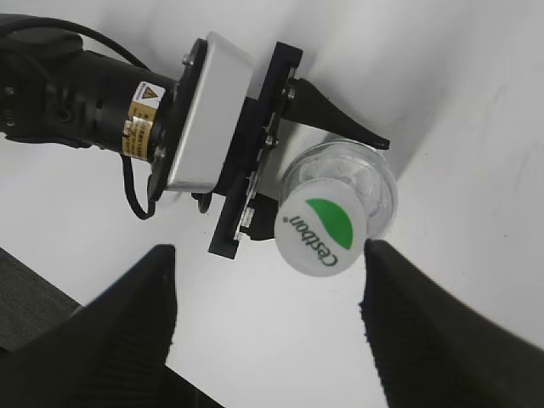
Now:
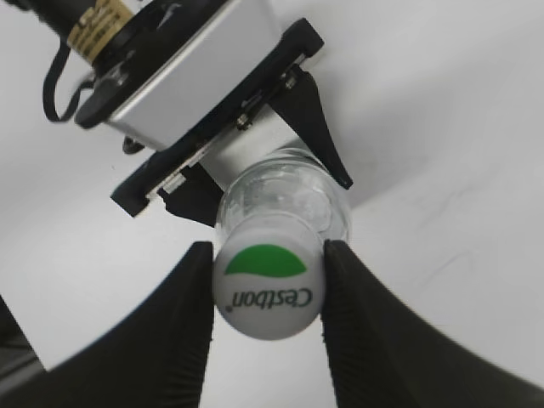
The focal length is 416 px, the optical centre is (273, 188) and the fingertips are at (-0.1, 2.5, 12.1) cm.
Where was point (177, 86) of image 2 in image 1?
[199, 137]
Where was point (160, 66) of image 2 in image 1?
[182, 130]
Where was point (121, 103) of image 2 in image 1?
[170, 168]
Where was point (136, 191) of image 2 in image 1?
[223, 237]
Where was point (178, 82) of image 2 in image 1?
[199, 134]
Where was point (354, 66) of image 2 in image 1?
[343, 52]
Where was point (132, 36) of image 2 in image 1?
[161, 124]
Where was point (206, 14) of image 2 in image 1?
[195, 79]
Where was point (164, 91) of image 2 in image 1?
[193, 145]
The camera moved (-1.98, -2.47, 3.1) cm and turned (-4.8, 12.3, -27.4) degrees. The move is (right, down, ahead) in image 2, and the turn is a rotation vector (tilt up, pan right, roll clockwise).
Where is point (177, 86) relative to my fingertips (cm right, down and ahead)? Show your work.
In image 1: (199, 137)
Lens distortion: small
Without the rotation = (199, 137) rotated by (4.8, -12.3, 27.4) degrees = (147, 46)
Disparity in y = 46 - 86 = -40 px
Pixels from centre = 46 - 188 = -142 px
Depth = (focal length · move down - pixels from centre · move ahead) / disparity = (416 · (-2.47) - (-142) · 3.1) / (-40) = (-1027.52 - (-440.2)) / (-40) = -587.32 / (-40) = 14.7 cm
Right of the camera = (x - centre x) · depth / focal length = (177 - 273) · 14.7 / 416 = -3.4 cm
Down from the camera = (y - centre y) · depth / focal length = (86 - 188) · 14.7 / 416 = -3.6 cm
From the fingertips = (right, down, depth) - fingertips = (-3.4, -3.6, 14.7) - (-0.1, 2.5, 12.1) = (-3.3, -6.1, 2.6) cm
Between the fingers? no
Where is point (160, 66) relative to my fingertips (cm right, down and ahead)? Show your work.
In image 1: (182, 130)
Lens distortion: small
Without the rotation = (182, 130) rotated by (4.8, -12.3, 27.4) degrees = (133, 29)
Disparity in y = 29 - 66 = -37 px
Pixels from centre = 29 - 188 = -159 px
Depth = (focal length · move down - pixels from centre · move ahead) / disparity = (416 · (-2.47) - (-159) · 3.1) / (-37) = (-1027.52 - (-492.9)) / (-37) = -534.62 / (-37) = 14.4 cm
Right of the camera = (x - centre x) · depth / focal length = (160 - 273) · 14.4 / 416 = -3.9 cm
Down from the camera = (y - centre y) · depth / focal length = (66 - 188) · 14.4 / 416 = -4.2 cm
From the fingertips = (right, down, depth) - fingertips = (-3.9, -4.2, 14.4) - (-0.1, 2.5, 12.1) = (-3.8, -6.7, 2.3) cm
Between the fingers? no
